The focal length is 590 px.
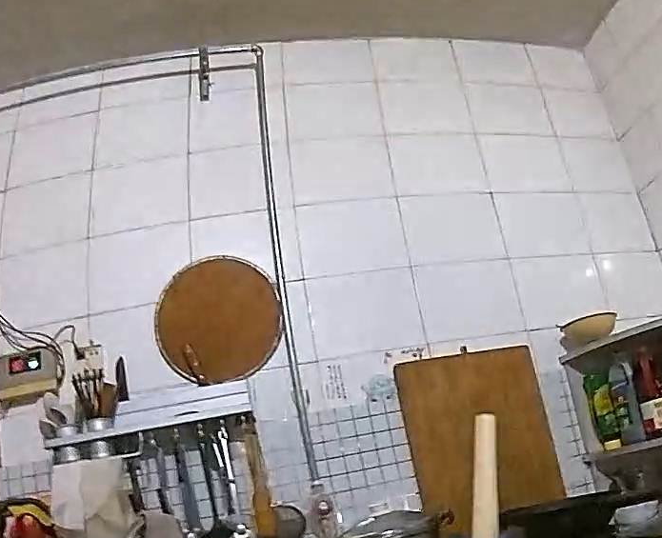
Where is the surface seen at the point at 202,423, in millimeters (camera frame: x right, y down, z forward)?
(-341, 377, 1455)

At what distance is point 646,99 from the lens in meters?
1.917

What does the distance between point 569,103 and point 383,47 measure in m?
0.762

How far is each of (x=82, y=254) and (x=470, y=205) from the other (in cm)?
124.1

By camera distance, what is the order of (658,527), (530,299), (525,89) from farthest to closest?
(525,89) > (530,299) > (658,527)

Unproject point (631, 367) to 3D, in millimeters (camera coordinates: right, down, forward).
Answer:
(863, 266, 1522)

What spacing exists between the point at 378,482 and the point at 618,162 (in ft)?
4.976

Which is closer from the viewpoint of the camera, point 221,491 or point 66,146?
point 221,491

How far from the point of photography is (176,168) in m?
1.845

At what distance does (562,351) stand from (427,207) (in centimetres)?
63.3

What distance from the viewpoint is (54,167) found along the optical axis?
1816 millimetres

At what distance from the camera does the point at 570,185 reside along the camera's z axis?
198.8 cm

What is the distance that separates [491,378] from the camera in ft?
5.368

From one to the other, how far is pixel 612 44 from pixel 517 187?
2.670ft

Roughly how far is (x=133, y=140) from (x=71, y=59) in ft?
1.493

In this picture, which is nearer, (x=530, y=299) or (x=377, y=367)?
(x=377, y=367)

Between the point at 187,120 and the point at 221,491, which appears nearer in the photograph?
the point at 221,491

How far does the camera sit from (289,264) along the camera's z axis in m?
1.742

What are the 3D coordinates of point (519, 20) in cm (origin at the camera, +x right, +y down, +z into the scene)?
(68.2, -103.1, 213.7)

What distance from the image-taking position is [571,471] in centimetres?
155.9

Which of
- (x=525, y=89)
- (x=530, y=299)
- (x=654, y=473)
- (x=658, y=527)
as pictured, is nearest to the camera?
(x=658, y=527)

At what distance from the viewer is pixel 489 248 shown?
6.035 ft

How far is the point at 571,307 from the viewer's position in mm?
1788
